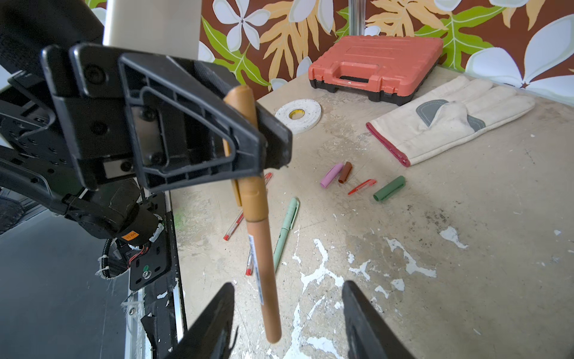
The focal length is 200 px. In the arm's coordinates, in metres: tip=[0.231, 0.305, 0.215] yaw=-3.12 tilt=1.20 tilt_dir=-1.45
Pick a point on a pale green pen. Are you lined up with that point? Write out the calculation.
Pale green pen: at (285, 231)
Spot straight below the gripper: (327, 341)
Offset right in the picture ~ -0.051 m
Offset up in the picture ~ 0.135 m
Picture right, in the arm's axes = (cos(yaw), sin(yaw)) = (cos(-3.12), sin(-3.12)) = (-1.000, -0.022)
Picture up, in the arm's axes = (-sin(yaw), cos(yaw)) = (0.022, -1.000)
Move = offset right * picture right + offset up * picture up = -0.051 * (-1.000, -0.022) + 0.135 * (0.022, -1.000) = (0.054, -0.134) m
Target = tip + move = (0.231, 0.305) + (0.054, -0.134) = (0.285, 0.171) m
Length of the move = sqrt(0.054**2 + (-0.134)**2) = 0.144 m
Lined up (within 0.02 m)? 0.144 >= 0.02, so no
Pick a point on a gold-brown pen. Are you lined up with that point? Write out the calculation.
Gold-brown pen: at (261, 248)
Spot straight below the gripper: (327, 341)
Offset right in the picture ~ -0.013 m
Offset up in the picture ~ 0.019 m
Picture right, in the arm's axes = (cos(yaw), sin(yaw)) = (cos(-3.12), sin(-3.12)) = (-1.000, -0.022)
Picture up, in the arm's axes = (-sin(yaw), cos(yaw)) = (0.022, -1.000)
Move = offset right * picture right + offset up * picture up = -0.013 * (-1.000, -0.022) + 0.019 * (0.022, -1.000) = (0.013, -0.019) m
Target = tip + move = (0.231, 0.305) + (0.013, -0.019) = (0.244, 0.286) m
Length of the move = sqrt(0.013**2 + (-0.019)**2) = 0.023 m
Lined up (within 0.02 m)? 0.023 >= 0.02, so no
